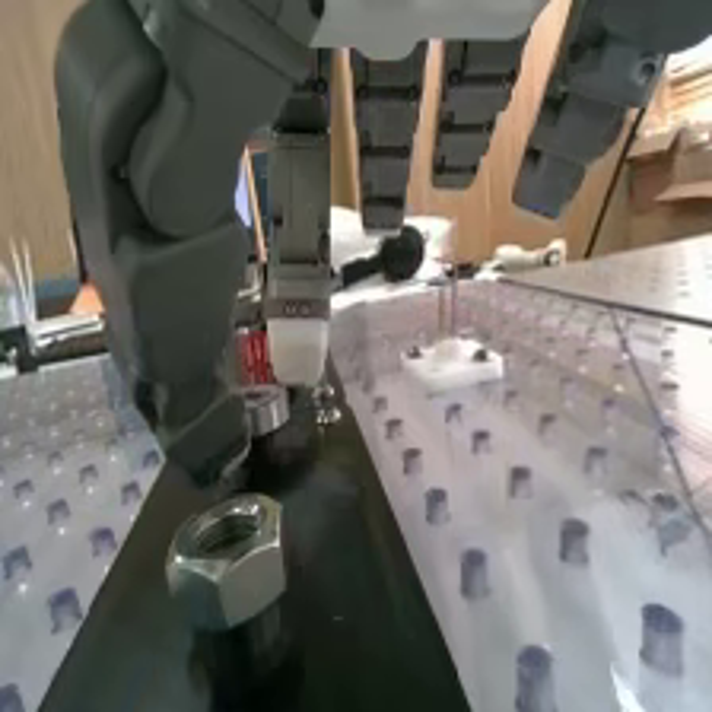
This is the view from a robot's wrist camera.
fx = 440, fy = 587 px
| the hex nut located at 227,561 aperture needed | 1.9cm. |
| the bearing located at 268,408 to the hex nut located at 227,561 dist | 6.6cm. |
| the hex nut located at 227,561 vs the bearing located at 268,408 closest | The hex nut. |
